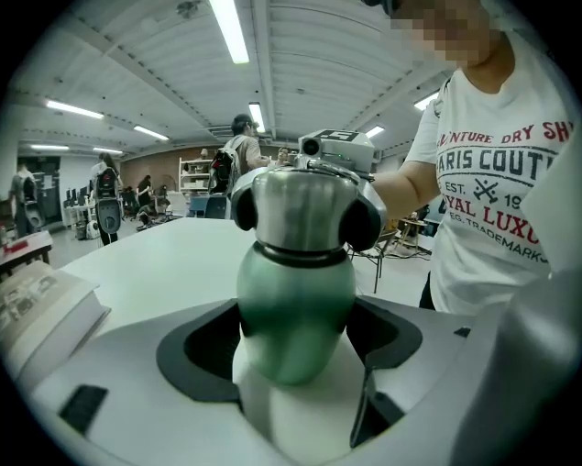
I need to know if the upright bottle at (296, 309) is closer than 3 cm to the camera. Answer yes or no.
No
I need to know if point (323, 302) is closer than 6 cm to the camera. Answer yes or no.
No
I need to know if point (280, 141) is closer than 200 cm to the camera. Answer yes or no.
No
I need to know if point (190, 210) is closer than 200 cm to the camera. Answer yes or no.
No
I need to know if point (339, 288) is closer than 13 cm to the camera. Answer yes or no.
Yes
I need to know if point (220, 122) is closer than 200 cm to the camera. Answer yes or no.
No
